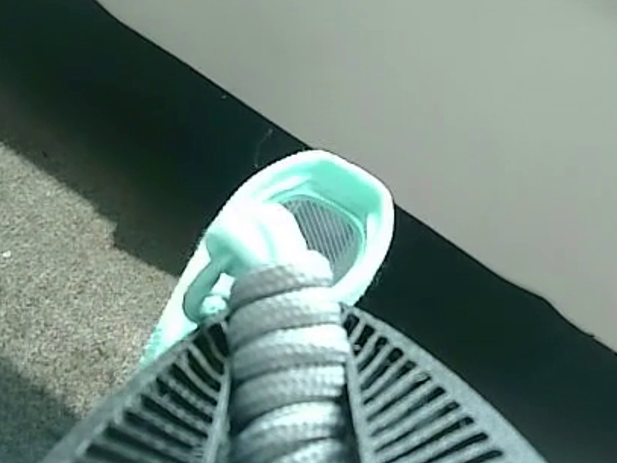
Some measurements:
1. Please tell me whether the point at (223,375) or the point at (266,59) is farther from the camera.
the point at (266,59)
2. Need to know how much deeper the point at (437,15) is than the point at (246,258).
10.6 inches
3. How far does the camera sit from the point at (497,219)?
18.0 inches
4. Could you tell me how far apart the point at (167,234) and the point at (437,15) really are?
8.5 inches
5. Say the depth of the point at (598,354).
20.2 inches
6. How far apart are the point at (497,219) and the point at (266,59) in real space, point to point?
7.5 inches
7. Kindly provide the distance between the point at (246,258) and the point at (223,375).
0.8 inches
